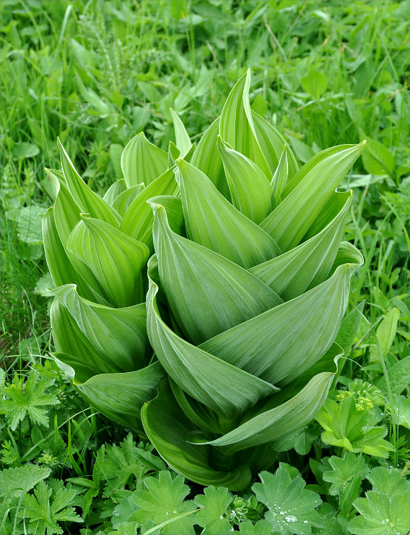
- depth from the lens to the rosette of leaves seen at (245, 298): 88.1 cm.
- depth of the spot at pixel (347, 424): 100.3 cm.
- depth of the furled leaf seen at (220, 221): 87.3 cm.
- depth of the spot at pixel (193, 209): 87.8 cm.
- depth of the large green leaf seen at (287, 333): 87.8 cm.
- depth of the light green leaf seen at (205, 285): 87.5 cm.
